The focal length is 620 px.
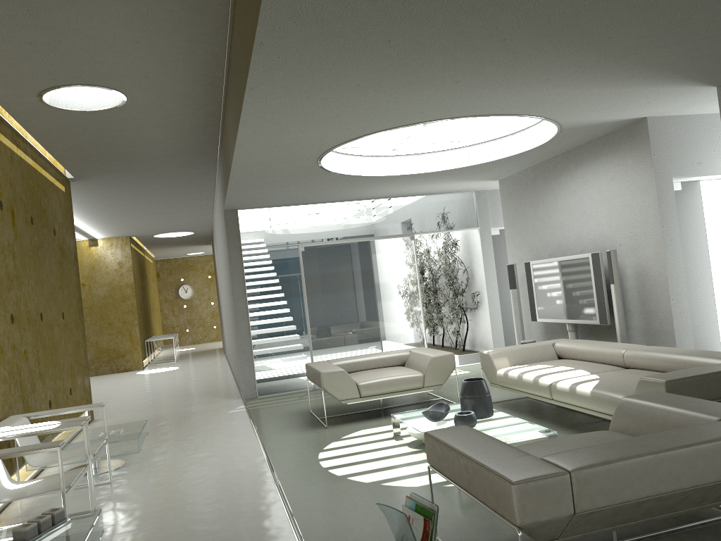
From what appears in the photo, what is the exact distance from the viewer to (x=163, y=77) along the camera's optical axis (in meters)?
5.19

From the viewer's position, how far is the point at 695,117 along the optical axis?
20.2 ft

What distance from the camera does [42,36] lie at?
13.8ft

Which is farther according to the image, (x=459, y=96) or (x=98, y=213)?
(x=98, y=213)

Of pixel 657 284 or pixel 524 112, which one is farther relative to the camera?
pixel 657 284

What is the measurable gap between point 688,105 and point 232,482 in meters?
5.18

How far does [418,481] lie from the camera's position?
14.2ft

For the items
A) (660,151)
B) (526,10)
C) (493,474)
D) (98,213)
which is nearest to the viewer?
(493,474)

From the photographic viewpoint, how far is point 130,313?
1528cm

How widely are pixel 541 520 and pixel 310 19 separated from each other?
246 cm

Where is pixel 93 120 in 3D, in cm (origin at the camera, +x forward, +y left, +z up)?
(610, 261, 147)

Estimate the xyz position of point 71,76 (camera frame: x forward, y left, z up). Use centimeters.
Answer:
(495, 229, 154)

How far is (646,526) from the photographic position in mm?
3182

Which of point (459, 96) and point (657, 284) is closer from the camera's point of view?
point (459, 96)

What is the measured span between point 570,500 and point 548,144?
16.8ft

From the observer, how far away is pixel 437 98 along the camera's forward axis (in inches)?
182

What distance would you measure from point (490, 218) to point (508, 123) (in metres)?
3.25

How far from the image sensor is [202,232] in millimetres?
16285

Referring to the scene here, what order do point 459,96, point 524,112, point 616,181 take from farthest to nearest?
1. point 616,181
2. point 524,112
3. point 459,96

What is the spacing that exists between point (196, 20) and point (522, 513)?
365 cm

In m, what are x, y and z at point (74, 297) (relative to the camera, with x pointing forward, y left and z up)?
(8.13, 3.73, -0.35)

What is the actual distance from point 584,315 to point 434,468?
4.31 m

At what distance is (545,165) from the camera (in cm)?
783
